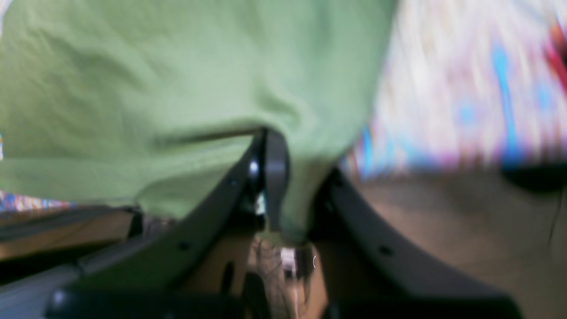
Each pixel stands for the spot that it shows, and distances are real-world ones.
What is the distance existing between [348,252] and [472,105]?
148 mm

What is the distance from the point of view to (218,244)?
0.206 feet

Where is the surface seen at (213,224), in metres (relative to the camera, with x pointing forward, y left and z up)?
(0.067, 0.019, -0.018)

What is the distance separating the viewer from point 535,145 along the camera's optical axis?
14.4 cm

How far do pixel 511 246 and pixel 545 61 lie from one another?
835 millimetres

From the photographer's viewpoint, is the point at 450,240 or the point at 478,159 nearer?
the point at 478,159

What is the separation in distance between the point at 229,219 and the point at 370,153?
139 mm

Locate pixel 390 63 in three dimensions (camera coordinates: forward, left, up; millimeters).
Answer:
(170, -75, 68)

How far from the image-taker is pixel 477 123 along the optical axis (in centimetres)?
15.4

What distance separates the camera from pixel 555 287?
0.67m

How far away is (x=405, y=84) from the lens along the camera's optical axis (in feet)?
0.55

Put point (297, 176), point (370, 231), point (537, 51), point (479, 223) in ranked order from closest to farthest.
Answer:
point (370, 231) < point (297, 176) < point (537, 51) < point (479, 223)

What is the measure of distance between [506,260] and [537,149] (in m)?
0.82

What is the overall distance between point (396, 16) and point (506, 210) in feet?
2.74

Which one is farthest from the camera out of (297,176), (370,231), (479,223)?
(479,223)

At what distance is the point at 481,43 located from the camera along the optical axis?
0.15 m

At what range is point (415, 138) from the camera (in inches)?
6.63

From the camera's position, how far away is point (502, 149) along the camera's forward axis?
0.493 feet

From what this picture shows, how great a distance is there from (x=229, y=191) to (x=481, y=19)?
0.18 metres

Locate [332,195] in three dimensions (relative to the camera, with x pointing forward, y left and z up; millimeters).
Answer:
(80, -16, -12)

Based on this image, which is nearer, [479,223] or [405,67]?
[405,67]

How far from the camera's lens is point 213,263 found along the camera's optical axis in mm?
62

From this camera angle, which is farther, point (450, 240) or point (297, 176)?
point (450, 240)
